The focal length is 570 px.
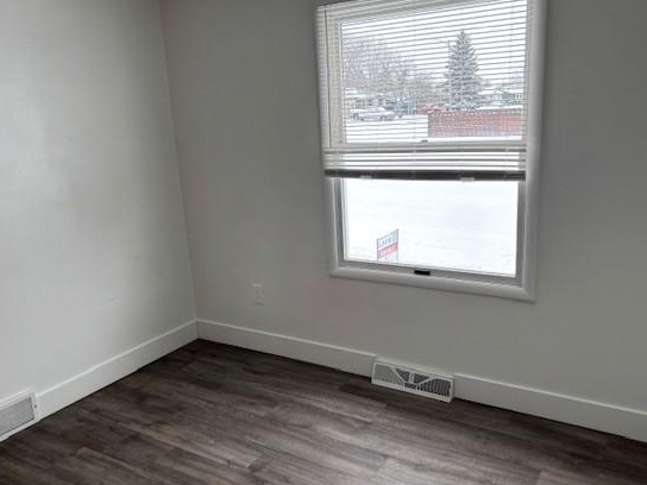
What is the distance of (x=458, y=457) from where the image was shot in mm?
2640

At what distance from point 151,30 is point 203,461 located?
2.60 metres

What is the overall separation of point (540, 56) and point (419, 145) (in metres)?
0.69

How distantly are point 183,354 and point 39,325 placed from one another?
3.42 feet

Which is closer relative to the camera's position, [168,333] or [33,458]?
[33,458]

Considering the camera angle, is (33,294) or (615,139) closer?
(615,139)

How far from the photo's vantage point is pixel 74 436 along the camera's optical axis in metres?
2.94

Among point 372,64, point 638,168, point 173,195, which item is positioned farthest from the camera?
point 173,195

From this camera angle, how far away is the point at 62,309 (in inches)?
126

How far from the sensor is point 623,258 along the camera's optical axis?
2585mm

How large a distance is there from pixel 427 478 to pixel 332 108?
1.94 m

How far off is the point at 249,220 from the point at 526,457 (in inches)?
82.3

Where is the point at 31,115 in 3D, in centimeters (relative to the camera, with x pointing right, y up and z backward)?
(-152, 66, -295)

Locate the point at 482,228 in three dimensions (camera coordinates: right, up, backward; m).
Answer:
(0.81, 0.07, -2.93)

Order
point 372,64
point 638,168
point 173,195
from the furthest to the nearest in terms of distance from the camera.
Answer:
point 173,195 → point 372,64 → point 638,168

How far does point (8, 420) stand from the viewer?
9.69 feet

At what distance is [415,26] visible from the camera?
2.83 meters

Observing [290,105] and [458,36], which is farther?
[290,105]

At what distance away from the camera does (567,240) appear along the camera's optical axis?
2.69 meters

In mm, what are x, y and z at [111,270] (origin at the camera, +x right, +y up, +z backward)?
(-1297, -171, -3460)

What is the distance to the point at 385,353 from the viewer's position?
336cm

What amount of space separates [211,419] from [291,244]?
114cm

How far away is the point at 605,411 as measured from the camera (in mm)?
2759
